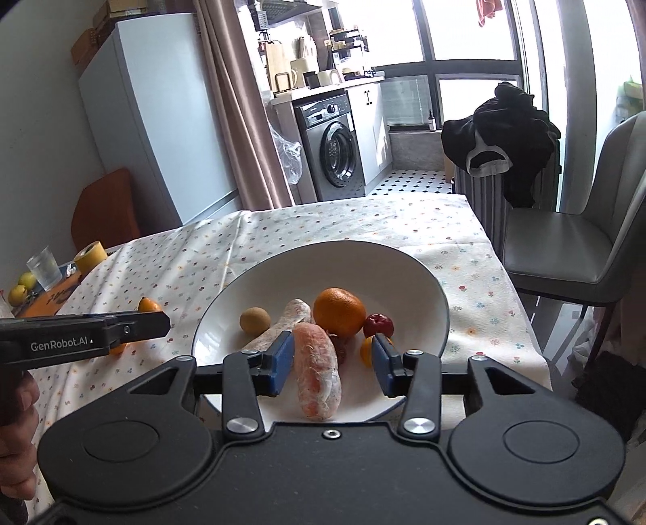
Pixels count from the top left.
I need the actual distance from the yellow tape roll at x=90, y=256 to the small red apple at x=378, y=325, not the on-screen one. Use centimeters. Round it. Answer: Around 62 cm
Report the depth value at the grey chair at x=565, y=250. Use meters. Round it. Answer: Around 0.69 m
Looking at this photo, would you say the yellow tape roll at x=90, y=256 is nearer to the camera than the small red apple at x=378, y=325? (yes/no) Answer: No
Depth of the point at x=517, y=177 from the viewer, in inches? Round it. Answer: Around 34 in
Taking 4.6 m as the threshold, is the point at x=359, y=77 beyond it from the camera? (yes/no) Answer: No
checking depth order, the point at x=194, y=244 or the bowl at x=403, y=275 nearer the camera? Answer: The bowl at x=403, y=275
